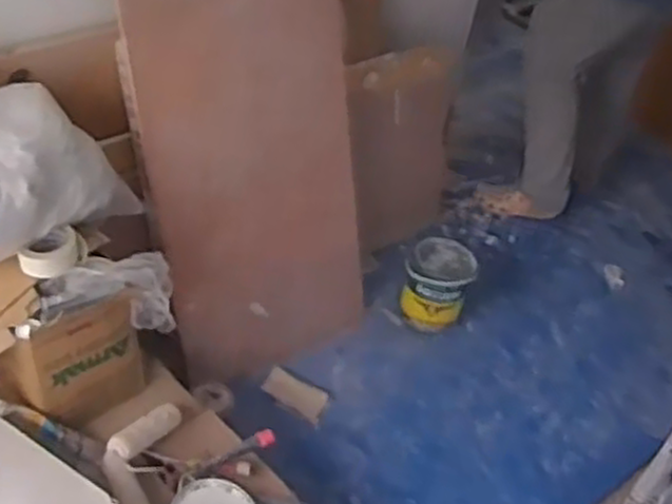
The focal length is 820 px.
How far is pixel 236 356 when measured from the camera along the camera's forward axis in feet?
6.772

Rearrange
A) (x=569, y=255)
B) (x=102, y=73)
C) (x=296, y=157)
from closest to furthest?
(x=102, y=73) < (x=296, y=157) < (x=569, y=255)

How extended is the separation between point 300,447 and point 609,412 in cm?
81.5

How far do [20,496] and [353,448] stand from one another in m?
0.869

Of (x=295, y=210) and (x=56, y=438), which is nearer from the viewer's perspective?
(x=56, y=438)

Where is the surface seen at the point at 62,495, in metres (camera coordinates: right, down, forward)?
(-0.470, 0.421, 1.359)

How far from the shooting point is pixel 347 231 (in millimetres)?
2237

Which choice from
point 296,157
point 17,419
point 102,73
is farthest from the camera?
point 296,157

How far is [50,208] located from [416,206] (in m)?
1.415

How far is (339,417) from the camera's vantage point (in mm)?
2054

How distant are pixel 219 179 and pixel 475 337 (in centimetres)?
86.9

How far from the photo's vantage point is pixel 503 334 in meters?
2.415

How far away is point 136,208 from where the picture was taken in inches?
67.60

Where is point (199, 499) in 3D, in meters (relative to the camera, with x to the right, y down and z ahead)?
(-0.259, 0.470, 1.531)

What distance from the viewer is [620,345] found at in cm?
245.3

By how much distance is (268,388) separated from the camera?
2045mm

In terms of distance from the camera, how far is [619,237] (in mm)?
2806

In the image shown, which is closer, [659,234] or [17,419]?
[17,419]

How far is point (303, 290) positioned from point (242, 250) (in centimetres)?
20.8

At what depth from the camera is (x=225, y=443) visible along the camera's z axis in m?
1.648

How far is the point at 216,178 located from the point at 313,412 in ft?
2.050

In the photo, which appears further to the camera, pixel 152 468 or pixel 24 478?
pixel 152 468

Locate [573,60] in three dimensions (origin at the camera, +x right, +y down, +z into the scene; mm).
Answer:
(676, -557, 2534)
